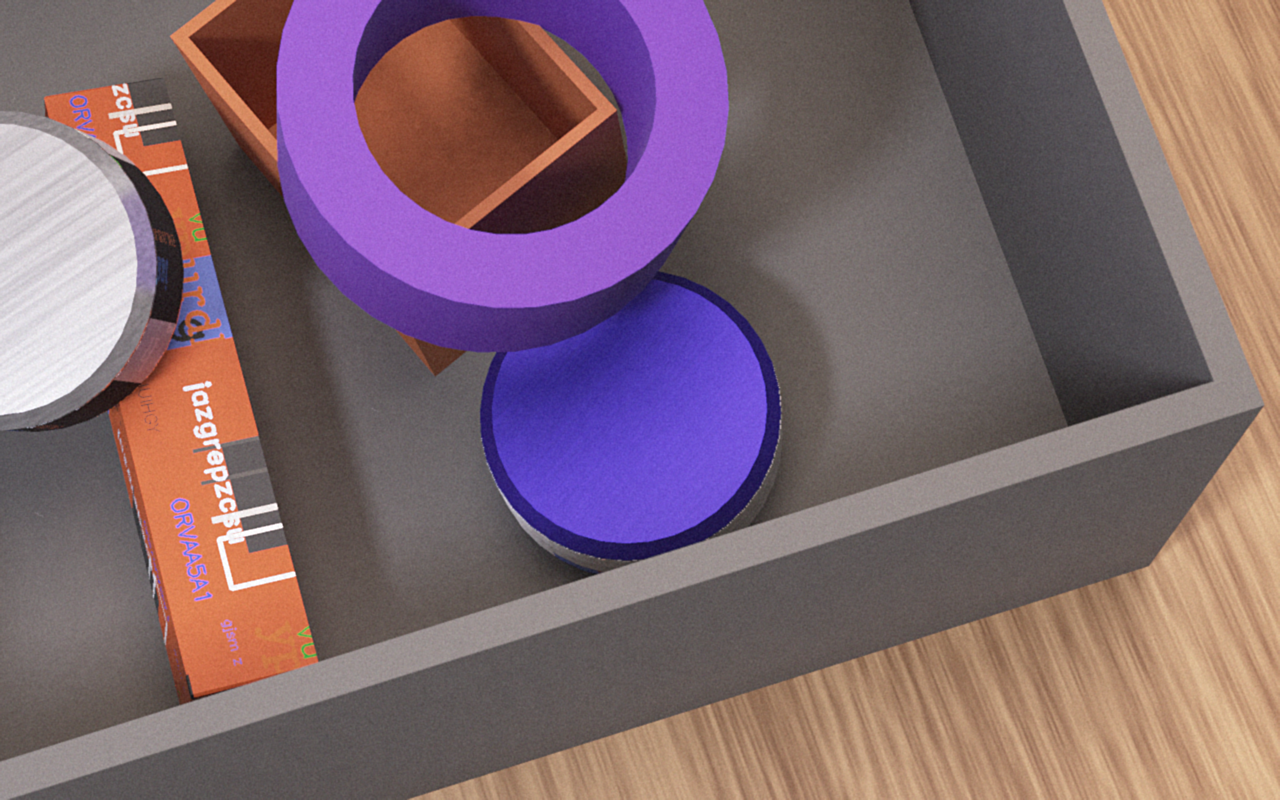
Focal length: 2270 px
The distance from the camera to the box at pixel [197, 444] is 627 millimetres.
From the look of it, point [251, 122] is 617 millimetres from the camera.
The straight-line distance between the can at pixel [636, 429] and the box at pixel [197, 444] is 122 millimetres.
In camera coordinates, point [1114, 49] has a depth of 510 millimetres.
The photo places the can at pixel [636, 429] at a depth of 631 millimetres.
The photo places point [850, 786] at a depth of 638 millimetres.
